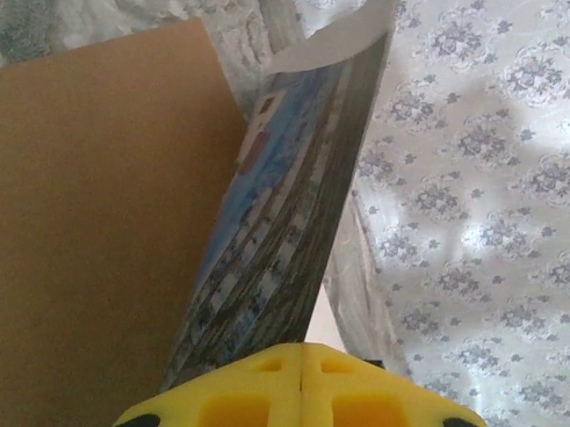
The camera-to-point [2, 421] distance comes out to 8 in.
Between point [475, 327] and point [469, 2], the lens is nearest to point [469, 2].
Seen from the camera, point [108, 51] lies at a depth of 11 in.
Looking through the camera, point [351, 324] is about 21 in away.
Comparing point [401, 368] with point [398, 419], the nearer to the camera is point [398, 419].
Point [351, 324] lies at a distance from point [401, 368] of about 7 in.
